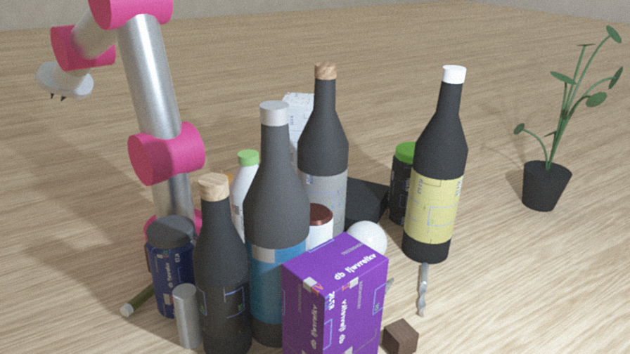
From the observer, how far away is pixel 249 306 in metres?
0.54

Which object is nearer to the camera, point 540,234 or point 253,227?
point 253,227

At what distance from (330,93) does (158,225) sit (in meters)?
0.28

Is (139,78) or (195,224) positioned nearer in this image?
(139,78)

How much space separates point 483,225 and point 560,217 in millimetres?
158

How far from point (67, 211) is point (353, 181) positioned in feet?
1.73

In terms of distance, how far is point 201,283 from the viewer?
496 millimetres

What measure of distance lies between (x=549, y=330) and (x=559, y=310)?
4.8cm

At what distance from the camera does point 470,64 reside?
1.90m

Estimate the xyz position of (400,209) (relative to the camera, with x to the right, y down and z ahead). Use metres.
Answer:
(0.148, 0.057, 0.794)

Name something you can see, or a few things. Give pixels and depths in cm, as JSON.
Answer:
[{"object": "cylinder", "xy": [187, 315], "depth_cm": 53.6}, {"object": "bottle", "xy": [221, 272], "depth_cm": 48.3}]

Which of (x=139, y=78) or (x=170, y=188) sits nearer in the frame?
(x=139, y=78)

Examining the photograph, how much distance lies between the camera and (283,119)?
45.5cm

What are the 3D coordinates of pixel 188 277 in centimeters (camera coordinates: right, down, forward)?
(-15.9, 12.6, 57.5)

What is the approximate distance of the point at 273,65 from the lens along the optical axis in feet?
5.97

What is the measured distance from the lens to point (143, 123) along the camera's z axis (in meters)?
0.65

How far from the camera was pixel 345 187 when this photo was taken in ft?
2.25

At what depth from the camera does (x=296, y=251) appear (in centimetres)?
50.7
